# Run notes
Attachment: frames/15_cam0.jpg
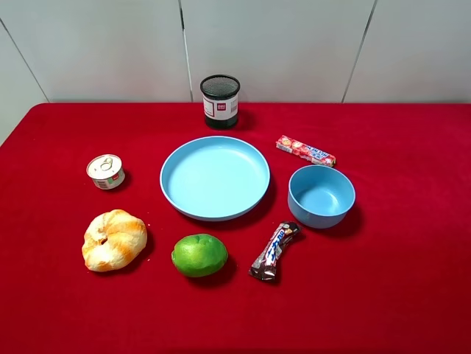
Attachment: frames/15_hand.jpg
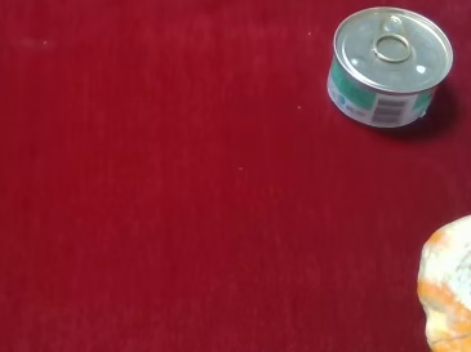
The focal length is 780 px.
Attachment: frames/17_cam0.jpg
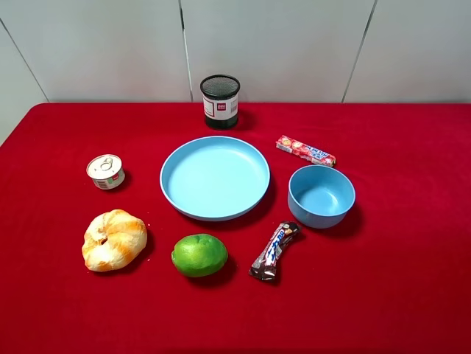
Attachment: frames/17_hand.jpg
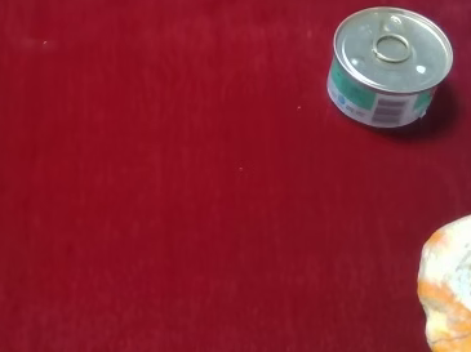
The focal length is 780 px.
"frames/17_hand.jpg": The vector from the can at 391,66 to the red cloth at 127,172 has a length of 16 cm.
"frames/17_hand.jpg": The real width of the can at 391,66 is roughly 6 cm.
